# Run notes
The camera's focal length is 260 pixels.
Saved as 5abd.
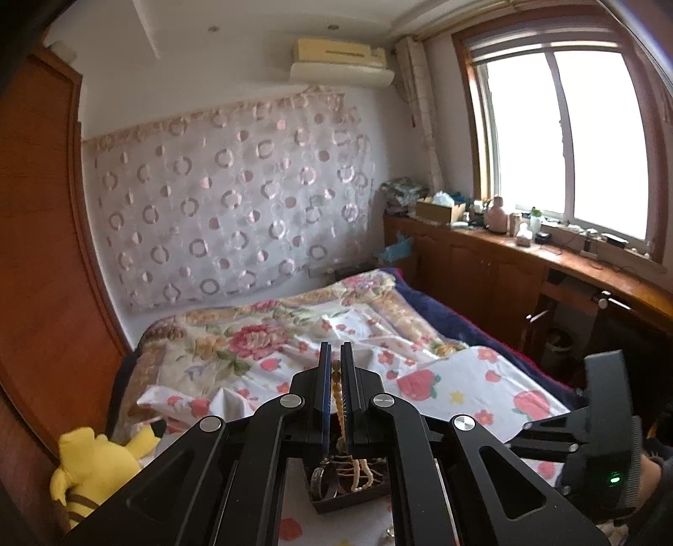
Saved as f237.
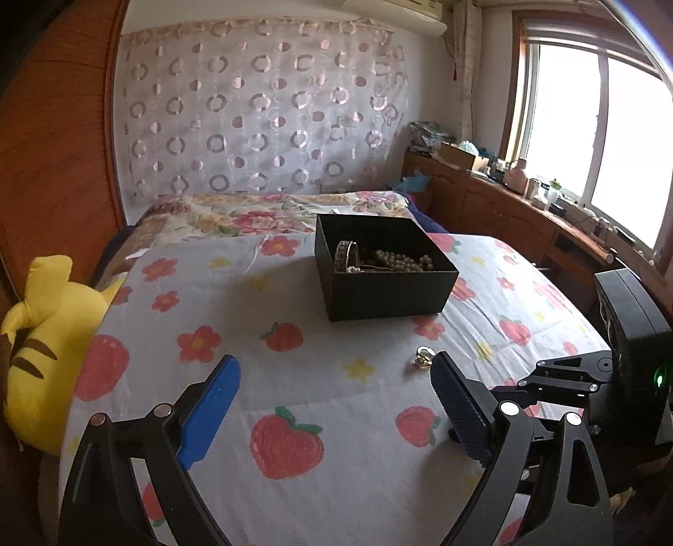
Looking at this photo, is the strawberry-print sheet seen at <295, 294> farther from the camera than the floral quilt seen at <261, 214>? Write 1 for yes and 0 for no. 0
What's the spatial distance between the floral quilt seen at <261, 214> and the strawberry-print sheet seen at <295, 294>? 0.94 m
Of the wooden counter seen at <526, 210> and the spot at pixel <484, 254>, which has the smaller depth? the spot at pixel <484, 254>
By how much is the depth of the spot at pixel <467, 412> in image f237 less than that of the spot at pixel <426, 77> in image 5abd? 1.49 m
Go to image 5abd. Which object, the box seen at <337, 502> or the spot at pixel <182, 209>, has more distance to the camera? the spot at pixel <182, 209>
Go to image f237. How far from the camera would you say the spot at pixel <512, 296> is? 0.31 m
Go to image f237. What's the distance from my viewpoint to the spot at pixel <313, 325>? 0.24 m
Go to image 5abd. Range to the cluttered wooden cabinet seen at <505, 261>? 1.23 m
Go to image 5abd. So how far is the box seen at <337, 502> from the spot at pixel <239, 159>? 1.98 m
